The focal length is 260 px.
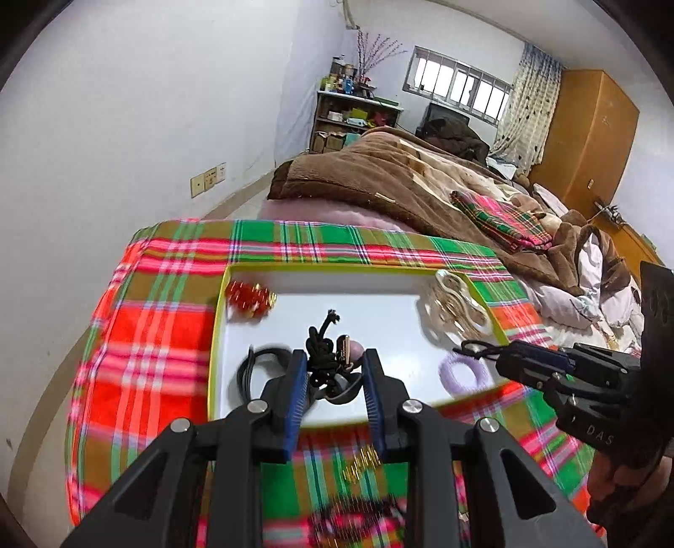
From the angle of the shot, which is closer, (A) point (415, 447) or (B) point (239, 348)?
(A) point (415, 447)

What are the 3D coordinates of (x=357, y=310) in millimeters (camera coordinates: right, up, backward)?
(25, -20, -264)

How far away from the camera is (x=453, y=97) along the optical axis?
1799mm

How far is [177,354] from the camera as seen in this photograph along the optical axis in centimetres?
18.6

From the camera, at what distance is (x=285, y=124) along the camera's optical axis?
148.7 cm

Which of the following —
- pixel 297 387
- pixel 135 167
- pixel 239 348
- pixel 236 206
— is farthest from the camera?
pixel 236 206

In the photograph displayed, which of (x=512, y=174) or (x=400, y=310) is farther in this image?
(x=512, y=174)

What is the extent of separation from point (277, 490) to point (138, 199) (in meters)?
0.92

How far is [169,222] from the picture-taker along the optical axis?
0.31 m

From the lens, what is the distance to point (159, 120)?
57.9 cm

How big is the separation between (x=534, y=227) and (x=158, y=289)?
1092 millimetres

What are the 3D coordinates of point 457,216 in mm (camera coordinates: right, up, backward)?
(345, 204, -636)

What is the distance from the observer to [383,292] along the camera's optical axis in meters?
0.29

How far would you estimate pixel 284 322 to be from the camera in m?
0.24

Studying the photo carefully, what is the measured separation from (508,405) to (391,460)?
0.737 feet

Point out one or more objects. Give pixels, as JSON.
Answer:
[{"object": "knotted black cord", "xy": [322, 354]}]

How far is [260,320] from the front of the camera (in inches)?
9.12

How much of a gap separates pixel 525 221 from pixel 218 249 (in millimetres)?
1009
